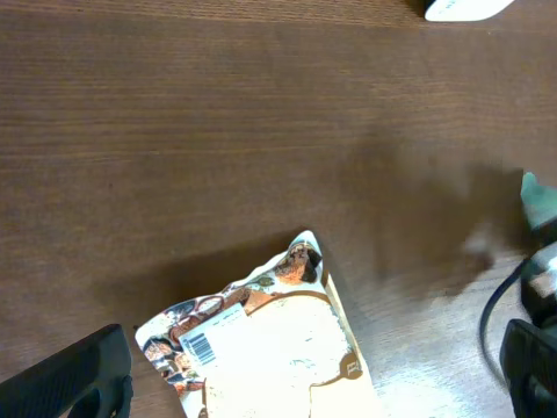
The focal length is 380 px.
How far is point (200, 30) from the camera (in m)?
0.293
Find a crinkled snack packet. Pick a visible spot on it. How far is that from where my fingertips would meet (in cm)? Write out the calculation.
Where the fingertips would meet: pixel (315, 342), depth ≈ 9.5 cm
Crinkled snack packet: pixel (251, 347), depth ≈ 28.8 cm
Ahead = object depth - fingertip depth = 28.8 - 9.5 = 19.3 cm
Right of the fingertips ≈ -5.1 cm
Down from the fingertips ≈ 7.2 cm
Straight-line distance = √(ahead² + right² + down²) = √(19.3² + (-5.1)² + 7.2²) = 21.2 cm
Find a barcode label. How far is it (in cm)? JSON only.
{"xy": [199, 346], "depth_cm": 27.0}
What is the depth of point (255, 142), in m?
0.310
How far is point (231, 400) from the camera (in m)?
0.290
